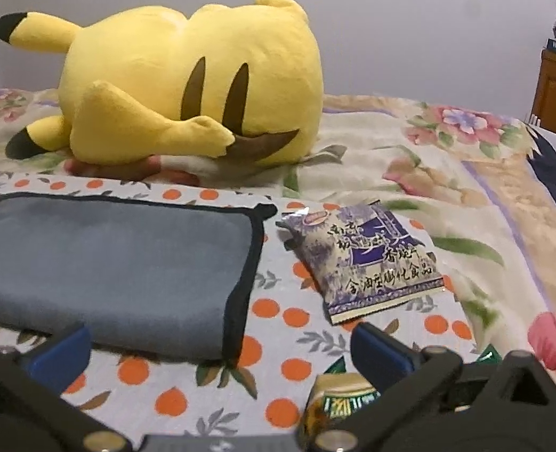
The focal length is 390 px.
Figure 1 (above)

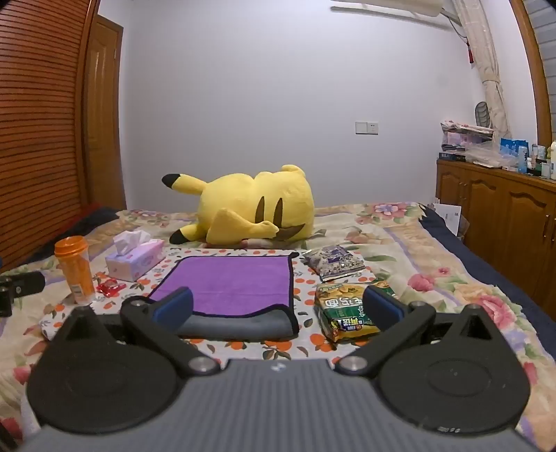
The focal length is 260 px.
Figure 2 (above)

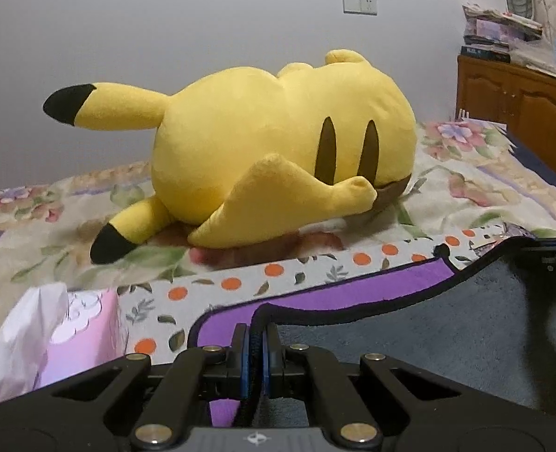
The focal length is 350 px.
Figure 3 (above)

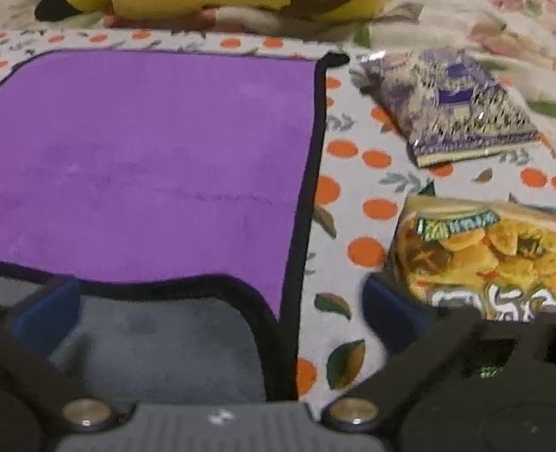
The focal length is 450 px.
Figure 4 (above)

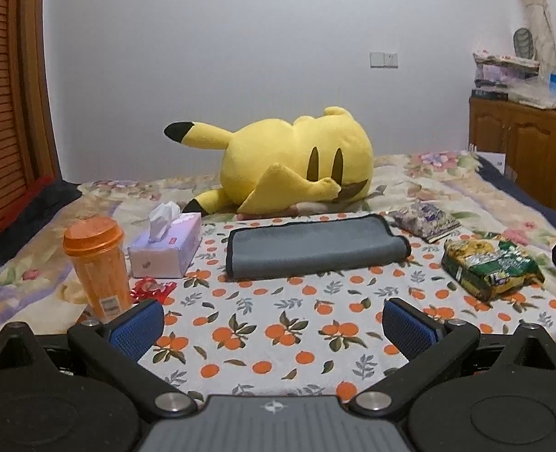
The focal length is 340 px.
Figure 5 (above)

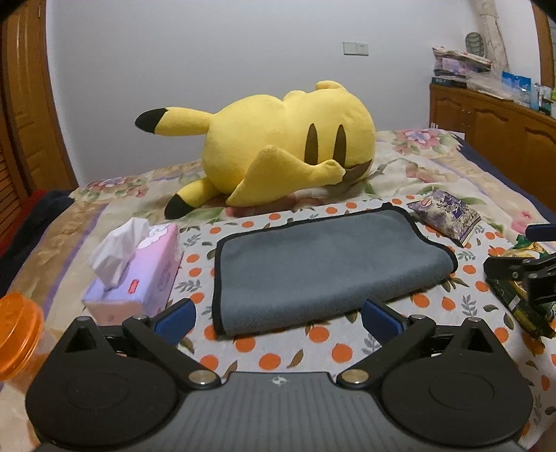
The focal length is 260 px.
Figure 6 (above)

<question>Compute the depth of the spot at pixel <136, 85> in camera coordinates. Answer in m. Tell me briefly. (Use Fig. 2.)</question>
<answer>Depth: 1.690 m.</answer>
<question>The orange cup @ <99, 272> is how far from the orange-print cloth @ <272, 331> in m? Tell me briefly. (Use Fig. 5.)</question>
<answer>The distance is about 0.227 m.</answer>
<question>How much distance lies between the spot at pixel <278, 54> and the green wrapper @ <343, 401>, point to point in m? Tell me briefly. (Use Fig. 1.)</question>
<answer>It's about 0.404 m.</answer>
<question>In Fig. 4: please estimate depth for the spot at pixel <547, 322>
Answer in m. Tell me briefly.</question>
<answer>0.083 m.</answer>
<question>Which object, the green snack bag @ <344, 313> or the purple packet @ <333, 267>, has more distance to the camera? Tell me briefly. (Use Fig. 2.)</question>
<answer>That would be the purple packet.</answer>
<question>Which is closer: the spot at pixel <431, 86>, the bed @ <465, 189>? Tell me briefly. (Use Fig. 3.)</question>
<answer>The bed @ <465, 189> is the nearer one.</answer>
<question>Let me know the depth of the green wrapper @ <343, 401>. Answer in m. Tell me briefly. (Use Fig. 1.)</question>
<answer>Close to 0.189 m.</answer>
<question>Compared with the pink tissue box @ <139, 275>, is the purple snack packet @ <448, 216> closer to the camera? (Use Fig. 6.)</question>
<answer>nope</answer>
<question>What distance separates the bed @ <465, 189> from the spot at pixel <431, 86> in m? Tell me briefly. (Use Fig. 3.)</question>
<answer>Approximately 1.292 m.</answer>
